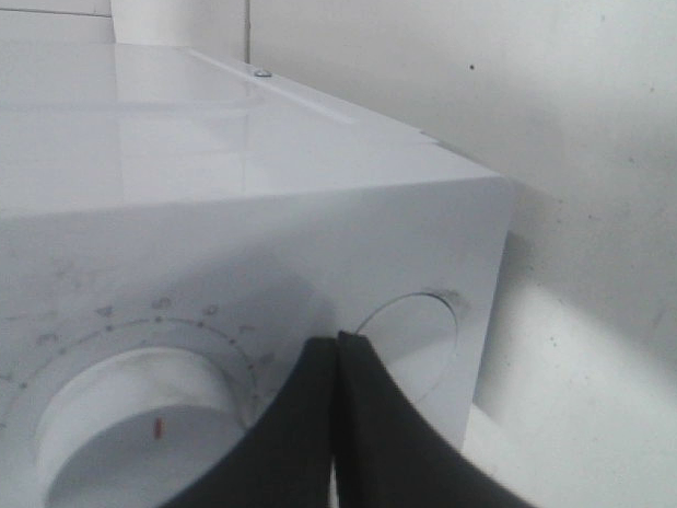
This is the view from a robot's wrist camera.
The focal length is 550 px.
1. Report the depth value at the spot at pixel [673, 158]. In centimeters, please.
Approximately 11.9 cm.
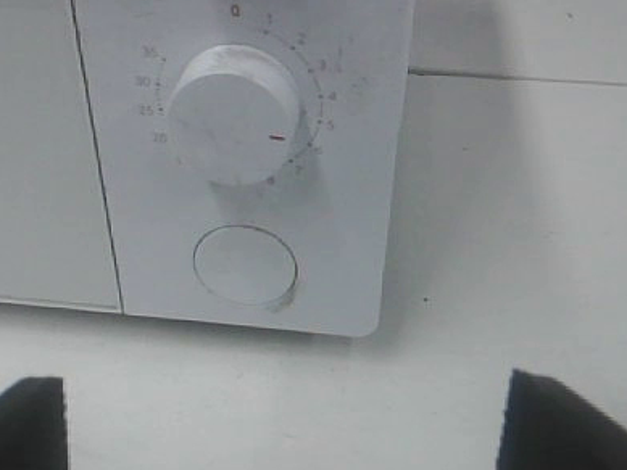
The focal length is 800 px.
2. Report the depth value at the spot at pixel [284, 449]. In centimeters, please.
Approximately 27.0 cm.
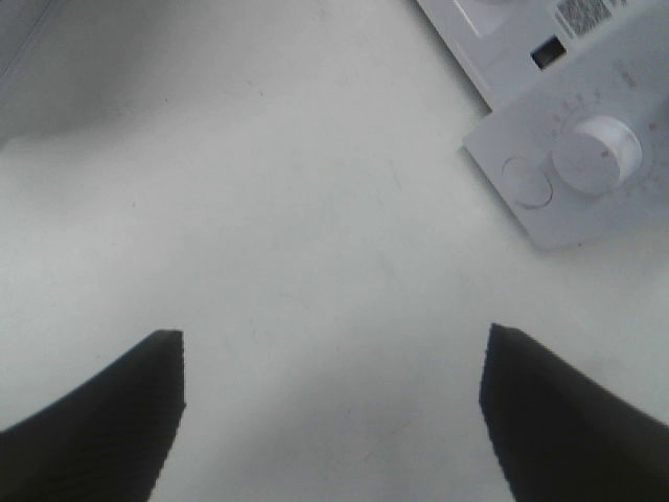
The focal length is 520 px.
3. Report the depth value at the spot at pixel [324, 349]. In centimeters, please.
Approximately 31.8 cm.
